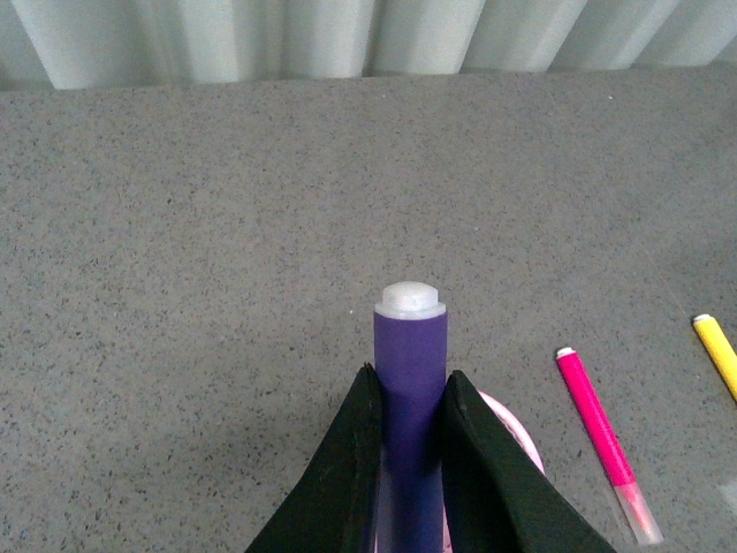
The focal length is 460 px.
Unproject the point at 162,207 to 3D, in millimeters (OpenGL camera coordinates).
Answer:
(-161, 59, -358)

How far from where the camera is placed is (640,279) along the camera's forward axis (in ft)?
1.318

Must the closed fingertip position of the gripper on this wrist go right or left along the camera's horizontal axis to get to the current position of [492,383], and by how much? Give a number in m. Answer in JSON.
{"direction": "right", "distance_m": 0.079}

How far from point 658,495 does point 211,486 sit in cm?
28.8

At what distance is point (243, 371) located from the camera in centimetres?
30.2

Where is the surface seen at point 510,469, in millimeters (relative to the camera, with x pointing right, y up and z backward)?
(22, -29, -70)

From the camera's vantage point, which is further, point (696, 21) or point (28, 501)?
point (696, 21)

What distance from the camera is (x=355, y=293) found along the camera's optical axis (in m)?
0.347

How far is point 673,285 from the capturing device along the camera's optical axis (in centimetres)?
40.5

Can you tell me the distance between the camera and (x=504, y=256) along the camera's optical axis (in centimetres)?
39.1

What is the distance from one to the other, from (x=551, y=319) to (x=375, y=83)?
30.3 cm

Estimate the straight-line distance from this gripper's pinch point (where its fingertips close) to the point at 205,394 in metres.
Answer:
0.224

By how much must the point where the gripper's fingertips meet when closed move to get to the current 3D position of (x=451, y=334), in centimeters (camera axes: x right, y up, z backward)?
(5.3, -1.7, -24.1)

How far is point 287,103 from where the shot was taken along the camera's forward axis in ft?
1.467

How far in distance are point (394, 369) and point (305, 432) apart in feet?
0.707

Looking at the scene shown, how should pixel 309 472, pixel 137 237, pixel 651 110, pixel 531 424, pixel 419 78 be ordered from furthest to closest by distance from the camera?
pixel 651 110 > pixel 419 78 > pixel 137 237 > pixel 531 424 > pixel 309 472

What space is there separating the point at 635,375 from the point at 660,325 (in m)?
0.059

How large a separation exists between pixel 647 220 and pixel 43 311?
0.513m

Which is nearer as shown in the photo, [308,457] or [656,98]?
[308,457]

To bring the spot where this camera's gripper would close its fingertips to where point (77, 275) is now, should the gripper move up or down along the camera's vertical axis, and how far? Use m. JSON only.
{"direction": "up", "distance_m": 0.026}

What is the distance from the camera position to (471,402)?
8.6 centimetres

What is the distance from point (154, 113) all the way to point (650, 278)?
0.466 m

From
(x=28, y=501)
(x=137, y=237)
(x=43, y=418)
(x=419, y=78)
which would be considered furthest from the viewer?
(x=419, y=78)

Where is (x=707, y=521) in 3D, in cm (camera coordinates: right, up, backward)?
(22.3, -15.6, -30.0)

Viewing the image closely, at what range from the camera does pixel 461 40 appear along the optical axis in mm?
476

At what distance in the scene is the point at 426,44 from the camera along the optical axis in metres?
0.480

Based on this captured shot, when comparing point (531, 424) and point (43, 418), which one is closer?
point (43, 418)
